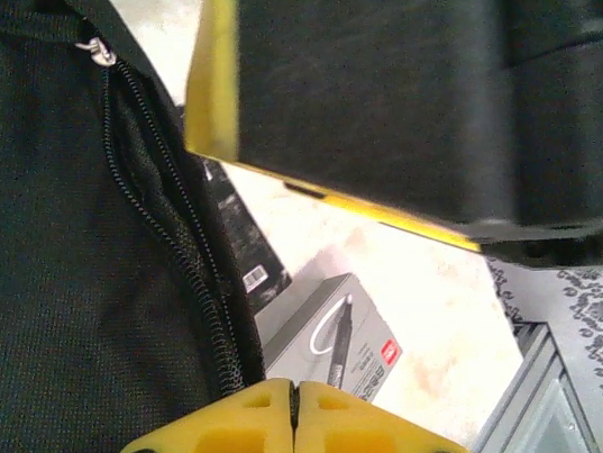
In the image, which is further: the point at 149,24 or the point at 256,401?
the point at 149,24

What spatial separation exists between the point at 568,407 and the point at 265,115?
68.4 cm

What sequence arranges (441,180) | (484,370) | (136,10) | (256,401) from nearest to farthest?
(441,180)
(256,401)
(136,10)
(484,370)

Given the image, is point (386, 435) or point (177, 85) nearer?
point (386, 435)

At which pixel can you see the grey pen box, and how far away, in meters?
[332, 342], 0.312 meters

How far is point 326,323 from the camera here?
1.026 feet

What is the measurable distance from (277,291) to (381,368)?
10.4 centimetres

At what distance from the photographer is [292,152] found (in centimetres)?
5.9

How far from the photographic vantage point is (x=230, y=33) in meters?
0.06

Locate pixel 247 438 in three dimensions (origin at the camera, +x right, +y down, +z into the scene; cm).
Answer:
(-0.9, 3.5, 7.0)

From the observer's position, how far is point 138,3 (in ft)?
1.00

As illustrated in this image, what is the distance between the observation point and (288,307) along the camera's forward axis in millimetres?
319

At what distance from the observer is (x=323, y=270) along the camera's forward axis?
36.5cm

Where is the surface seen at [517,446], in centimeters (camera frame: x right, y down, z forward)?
(24.5, 25.0, 49.4)

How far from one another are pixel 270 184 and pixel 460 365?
11.09 inches

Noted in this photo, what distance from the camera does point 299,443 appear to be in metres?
0.07

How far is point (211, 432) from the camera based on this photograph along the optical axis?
7.0cm

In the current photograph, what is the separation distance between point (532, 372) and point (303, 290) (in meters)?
0.37
